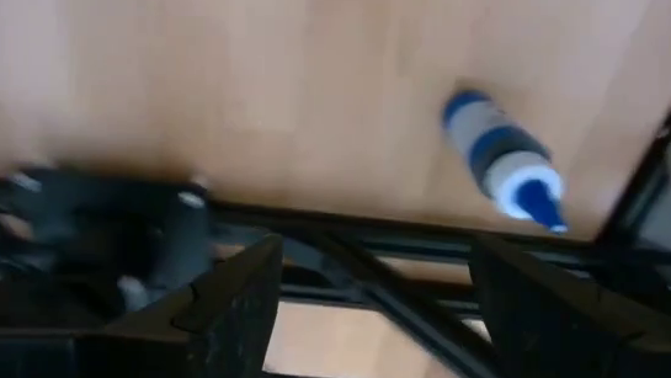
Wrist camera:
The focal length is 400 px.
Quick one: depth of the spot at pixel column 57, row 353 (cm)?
3.4 centimetres.
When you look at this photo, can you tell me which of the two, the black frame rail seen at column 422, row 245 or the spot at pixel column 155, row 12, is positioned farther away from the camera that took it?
The black frame rail seen at column 422, row 245.
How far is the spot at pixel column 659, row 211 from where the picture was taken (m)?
0.280 metres.
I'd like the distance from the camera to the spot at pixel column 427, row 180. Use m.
0.273 metres.
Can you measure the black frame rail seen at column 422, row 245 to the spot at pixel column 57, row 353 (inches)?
10.2 inches.
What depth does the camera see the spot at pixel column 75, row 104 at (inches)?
9.5 inches.
